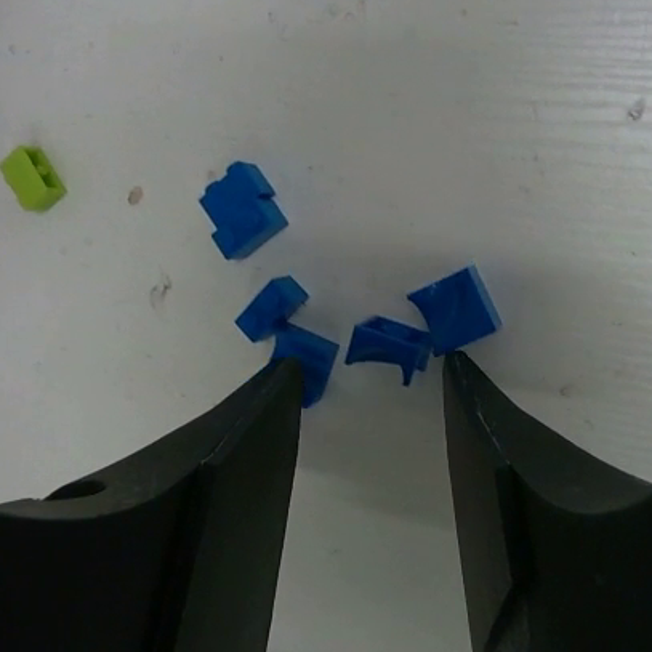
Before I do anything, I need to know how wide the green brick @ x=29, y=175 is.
0.5 in.

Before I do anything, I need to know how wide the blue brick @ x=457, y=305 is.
0.6 in.

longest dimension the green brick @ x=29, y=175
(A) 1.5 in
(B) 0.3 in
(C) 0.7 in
C

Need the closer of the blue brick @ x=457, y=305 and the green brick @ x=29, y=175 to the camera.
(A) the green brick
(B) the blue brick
B

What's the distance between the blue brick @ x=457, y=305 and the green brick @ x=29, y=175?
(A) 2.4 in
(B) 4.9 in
B

